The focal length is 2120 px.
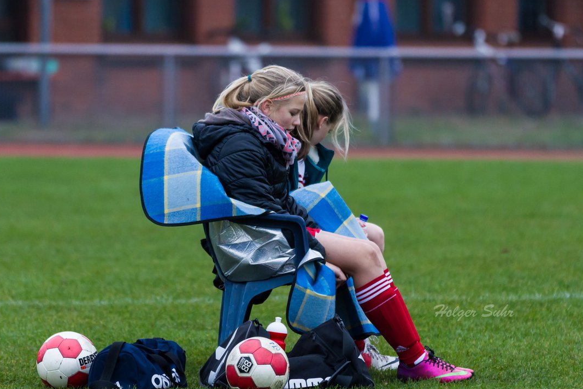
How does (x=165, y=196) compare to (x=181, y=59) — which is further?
(x=181, y=59)

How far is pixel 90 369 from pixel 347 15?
37.8m

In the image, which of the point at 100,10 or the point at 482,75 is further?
the point at 100,10

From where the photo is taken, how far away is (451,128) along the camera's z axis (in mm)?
33710

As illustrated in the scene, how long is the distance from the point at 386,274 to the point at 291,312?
539 mm

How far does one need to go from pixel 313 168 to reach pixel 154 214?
166cm

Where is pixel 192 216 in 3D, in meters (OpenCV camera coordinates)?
(-0.40, 0.09, 8.50)

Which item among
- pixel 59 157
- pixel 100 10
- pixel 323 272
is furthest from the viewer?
pixel 100 10

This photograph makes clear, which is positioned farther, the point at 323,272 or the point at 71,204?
the point at 71,204

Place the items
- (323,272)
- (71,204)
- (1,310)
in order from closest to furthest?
1. (323,272)
2. (1,310)
3. (71,204)

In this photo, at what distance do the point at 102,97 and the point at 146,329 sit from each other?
21.7 meters

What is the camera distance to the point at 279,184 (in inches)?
350

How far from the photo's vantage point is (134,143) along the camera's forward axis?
108 feet

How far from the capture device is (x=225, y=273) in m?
8.69

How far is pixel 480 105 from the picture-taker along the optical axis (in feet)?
108

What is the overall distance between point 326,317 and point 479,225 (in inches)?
403

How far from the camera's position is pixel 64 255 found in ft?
51.0

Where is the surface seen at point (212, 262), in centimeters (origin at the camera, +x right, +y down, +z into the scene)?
(-57, 49, 1535)

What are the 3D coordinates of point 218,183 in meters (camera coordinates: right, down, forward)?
(-0.29, -0.04, 8.49)

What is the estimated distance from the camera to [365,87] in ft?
109

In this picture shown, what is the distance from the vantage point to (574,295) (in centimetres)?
1242

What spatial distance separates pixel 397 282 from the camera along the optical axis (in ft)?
44.2

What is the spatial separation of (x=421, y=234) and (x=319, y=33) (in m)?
29.2
